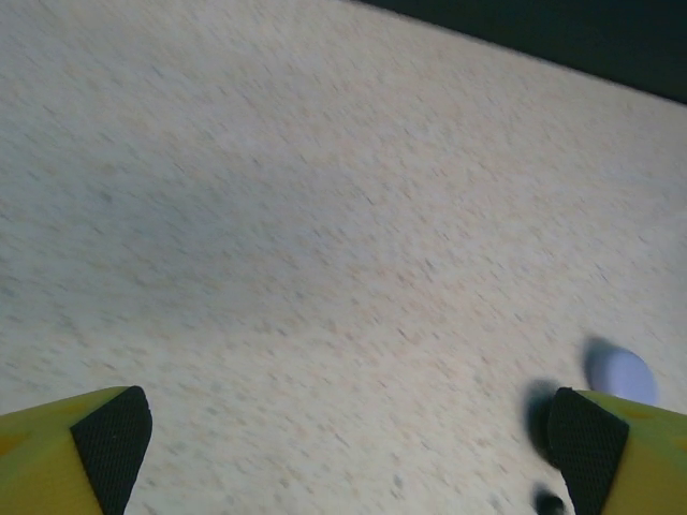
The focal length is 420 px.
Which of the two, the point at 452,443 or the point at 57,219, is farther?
the point at 452,443

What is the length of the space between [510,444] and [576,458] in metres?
0.203

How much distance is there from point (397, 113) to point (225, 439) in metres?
0.278

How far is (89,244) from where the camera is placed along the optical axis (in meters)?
0.229

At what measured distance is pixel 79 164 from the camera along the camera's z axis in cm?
24.5

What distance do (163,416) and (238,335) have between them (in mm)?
55

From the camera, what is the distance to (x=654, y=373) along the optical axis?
12.99 inches

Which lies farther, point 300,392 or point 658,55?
point 658,55

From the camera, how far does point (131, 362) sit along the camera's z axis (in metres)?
0.212

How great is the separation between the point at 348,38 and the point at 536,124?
0.203 m

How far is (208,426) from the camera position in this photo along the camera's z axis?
212mm

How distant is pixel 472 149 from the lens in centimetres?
36.6

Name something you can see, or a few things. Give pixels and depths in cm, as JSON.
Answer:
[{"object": "round lilac case", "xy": [623, 376], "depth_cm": 29.3}, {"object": "bare speckled desk", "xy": [322, 215], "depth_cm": 28.7}]

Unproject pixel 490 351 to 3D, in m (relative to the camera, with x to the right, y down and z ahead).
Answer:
(0.101, 0.065, 0.287)

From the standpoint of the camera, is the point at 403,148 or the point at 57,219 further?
the point at 403,148

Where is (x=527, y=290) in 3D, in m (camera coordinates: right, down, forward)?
(0.142, 0.026, 0.321)

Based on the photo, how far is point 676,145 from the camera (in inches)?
19.44

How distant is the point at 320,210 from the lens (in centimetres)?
28.8
